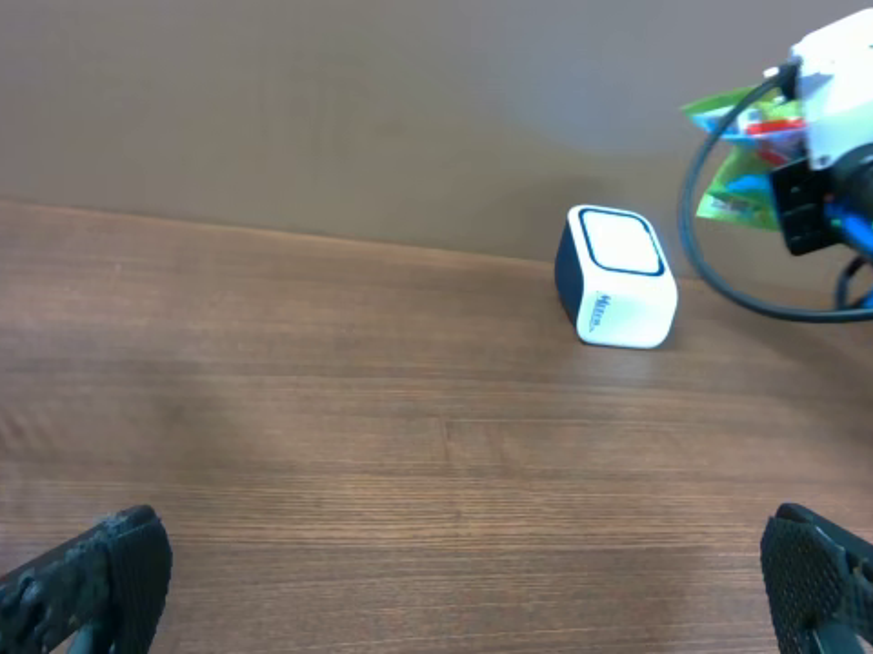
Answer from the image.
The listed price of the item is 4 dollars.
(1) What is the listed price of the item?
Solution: The listed price of the item is 4 dollars.
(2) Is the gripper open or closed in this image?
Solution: The gripper is open.
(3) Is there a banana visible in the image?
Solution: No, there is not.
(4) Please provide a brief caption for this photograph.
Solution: A wooden surface viewed from a gripper camera
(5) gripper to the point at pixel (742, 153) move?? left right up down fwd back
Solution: I'd say 18.4 centimetres right, 0.3 centimetres up and 34.1 centimetres forward.
